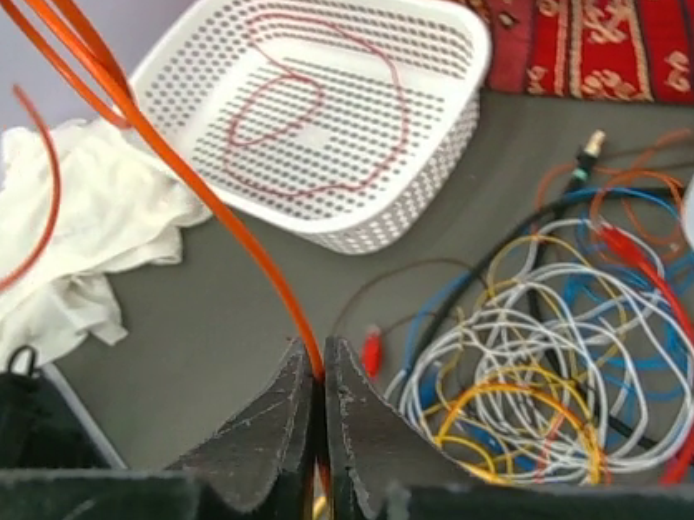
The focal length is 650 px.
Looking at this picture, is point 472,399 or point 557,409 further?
point 472,399

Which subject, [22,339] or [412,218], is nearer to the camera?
[412,218]

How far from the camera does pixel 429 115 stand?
60.5cm

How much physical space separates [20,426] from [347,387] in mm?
444

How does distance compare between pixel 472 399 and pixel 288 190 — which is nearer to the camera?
pixel 472 399

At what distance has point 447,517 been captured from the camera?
0.032 meters

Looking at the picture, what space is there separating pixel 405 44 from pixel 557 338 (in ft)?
1.038

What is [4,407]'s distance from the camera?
45.5 cm

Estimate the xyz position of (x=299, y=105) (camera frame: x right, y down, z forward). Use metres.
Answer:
(-0.049, -0.160, 0.676)

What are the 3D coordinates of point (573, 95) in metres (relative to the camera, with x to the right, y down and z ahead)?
(0.193, -0.140, 0.554)

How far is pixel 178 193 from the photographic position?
25.47 inches

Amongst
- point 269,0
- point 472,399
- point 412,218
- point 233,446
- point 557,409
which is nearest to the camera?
point 233,446

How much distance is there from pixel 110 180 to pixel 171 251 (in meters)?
0.114

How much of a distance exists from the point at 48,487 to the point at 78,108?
0.785 m

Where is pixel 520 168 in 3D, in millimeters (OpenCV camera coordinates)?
(145, -77, 548)

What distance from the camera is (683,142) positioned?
50.3 centimetres

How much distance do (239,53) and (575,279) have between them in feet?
1.498

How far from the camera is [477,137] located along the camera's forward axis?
580 mm

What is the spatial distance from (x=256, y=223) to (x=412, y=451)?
0.553 metres

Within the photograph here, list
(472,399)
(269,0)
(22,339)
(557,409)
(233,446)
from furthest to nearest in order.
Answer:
(269,0)
(22,339)
(472,399)
(557,409)
(233,446)

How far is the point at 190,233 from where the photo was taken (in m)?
0.652

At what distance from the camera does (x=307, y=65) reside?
700mm

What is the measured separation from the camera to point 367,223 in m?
0.498
